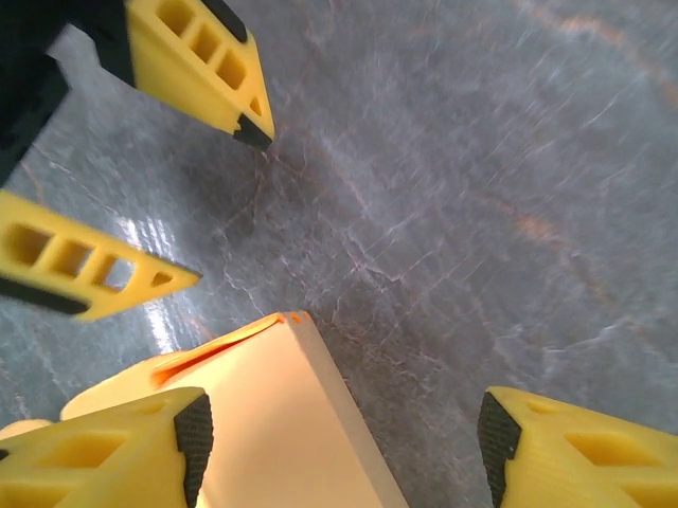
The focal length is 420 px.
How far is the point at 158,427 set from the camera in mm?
71

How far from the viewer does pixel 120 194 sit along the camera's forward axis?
0.232 meters

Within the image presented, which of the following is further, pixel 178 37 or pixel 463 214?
pixel 463 214

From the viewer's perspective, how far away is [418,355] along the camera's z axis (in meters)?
0.210

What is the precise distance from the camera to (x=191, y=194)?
229mm

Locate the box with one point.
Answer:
(281,413)

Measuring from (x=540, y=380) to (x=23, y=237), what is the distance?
0.218m

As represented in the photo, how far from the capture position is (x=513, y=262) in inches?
8.30

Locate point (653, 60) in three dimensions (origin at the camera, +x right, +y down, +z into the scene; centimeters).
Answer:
(16.2, -9.9, 21.5)

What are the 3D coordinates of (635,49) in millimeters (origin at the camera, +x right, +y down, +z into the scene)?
(154, -106, 216)

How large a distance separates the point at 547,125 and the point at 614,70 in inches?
1.82

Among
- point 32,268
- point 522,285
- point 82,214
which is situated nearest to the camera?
point 32,268

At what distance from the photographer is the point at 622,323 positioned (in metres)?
0.203

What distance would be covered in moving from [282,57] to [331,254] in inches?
4.53

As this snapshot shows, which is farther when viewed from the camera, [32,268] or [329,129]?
[329,129]

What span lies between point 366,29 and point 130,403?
0.221m

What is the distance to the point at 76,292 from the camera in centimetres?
11.9

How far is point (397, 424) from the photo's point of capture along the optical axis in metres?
0.208
